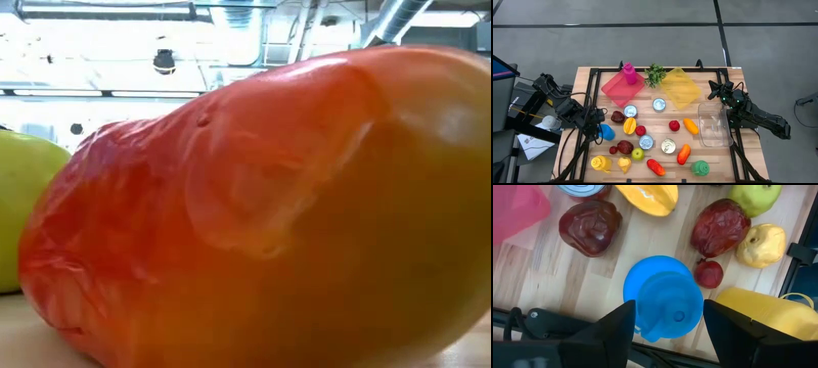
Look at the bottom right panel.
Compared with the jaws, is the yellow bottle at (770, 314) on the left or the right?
right
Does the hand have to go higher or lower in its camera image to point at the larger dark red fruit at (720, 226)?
up
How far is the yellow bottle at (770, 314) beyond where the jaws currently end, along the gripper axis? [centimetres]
7.0
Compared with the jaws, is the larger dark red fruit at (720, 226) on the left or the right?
right
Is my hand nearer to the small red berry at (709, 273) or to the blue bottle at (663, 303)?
blue bottle
